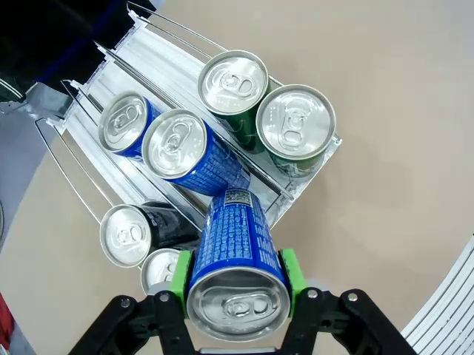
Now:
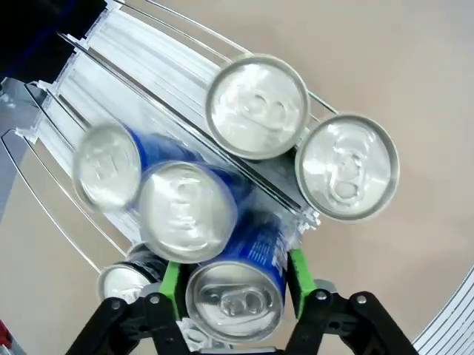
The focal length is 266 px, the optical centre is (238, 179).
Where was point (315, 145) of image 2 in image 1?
[270, 107]
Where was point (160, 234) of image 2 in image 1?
[159, 170]
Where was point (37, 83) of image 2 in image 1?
[71, 81]
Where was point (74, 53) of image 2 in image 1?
[104, 61]
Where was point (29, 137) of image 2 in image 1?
[58, 128]
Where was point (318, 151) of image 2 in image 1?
[272, 112]
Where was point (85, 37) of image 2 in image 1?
[115, 48]
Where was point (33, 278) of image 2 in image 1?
[43, 254]
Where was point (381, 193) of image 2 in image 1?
[322, 141]
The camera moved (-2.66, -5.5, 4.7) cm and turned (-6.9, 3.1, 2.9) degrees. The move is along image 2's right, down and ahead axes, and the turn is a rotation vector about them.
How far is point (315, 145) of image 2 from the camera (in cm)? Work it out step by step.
Match in image 1: (270, 107)
Lens distortion: small
With the camera's turn undone = (270, 107) rotated by (6.9, -3.1, -2.9) degrees = (252, 70)
Shift in y = 70 - 145 = -75 px
Pixels from centre = 70 - 179 = -109 px
Depth = (focal length × move down - pixels from centre × move ahead) / shift = (266 × (-5.5) - (-109) × 4.7) / (-75) = (-1463 - (-512.3)) / (-75) = -950.7 / (-75) = 12.7 cm
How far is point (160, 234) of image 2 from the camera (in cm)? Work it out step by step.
Match in image 1: (159, 170)
Lens distortion: small
With the camera's turn undone = (159, 170) rotated by (6.9, -3.1, -2.9) degrees = (141, 142)
Shift in y = 142 - 234 = -92 px
Pixels from centre = 142 - 179 = -37 px
Depth = (focal length × move down - pixels from centre × move ahead) / shift = (266 × (-5.5) - (-37) × 4.7) / (-92) = (-1463 - (-173.9)) / (-92) = -1289.1 / (-92) = 14.0 cm
